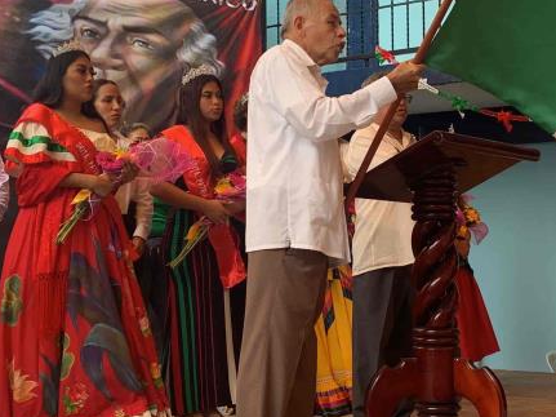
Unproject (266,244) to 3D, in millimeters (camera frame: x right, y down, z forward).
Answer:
(-32, 101, 2904)

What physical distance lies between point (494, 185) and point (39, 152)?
6.88m

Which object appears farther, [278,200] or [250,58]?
[250,58]

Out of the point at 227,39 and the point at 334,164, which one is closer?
the point at 334,164

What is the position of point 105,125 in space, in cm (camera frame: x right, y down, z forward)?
(-69, -33, 417)

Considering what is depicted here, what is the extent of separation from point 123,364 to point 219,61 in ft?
9.50

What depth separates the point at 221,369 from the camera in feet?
14.9

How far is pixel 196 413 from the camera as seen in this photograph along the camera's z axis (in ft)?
14.5

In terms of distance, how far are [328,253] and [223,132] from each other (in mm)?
2036

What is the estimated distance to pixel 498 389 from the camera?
2957mm

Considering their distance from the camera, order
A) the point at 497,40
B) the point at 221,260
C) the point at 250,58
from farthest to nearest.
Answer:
the point at 250,58 → the point at 221,260 → the point at 497,40

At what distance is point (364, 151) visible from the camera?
166 inches

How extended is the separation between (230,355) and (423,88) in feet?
12.0

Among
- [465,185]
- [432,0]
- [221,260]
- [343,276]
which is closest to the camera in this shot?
[465,185]

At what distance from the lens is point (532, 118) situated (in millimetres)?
2759

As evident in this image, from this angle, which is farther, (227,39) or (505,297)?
(505,297)

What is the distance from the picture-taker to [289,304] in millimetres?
2872

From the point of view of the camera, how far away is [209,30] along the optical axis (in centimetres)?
626

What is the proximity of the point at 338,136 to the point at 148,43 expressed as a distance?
3248 mm

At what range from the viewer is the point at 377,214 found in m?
4.07

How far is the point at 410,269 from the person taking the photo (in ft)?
13.3

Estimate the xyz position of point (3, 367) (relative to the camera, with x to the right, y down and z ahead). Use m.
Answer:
(-0.97, 0.56, 3.73)

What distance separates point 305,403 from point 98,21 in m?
3.27
